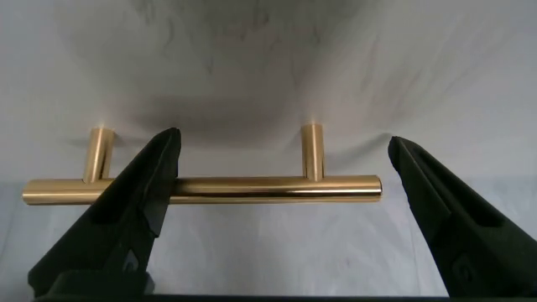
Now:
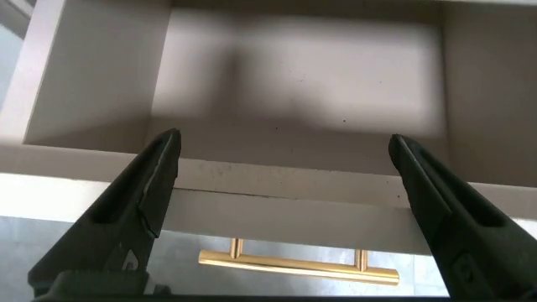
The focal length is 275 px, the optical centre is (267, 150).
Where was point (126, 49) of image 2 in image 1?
out of view
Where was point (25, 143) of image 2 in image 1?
out of view
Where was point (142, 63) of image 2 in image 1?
out of view
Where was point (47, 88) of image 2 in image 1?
out of view
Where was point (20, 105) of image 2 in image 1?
out of view
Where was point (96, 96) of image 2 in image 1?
out of view
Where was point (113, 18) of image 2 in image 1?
out of view
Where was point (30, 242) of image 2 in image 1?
out of view
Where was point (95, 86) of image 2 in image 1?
out of view
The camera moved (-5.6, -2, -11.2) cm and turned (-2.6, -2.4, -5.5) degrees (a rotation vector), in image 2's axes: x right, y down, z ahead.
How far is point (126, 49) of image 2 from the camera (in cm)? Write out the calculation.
Same point in image 1: out of view, so can't triangulate
Depth by eye ≈ 24.3 cm
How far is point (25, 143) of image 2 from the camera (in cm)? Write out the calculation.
Same point in image 1: out of view, so can't triangulate
Depth by eye ≈ 14.9 cm
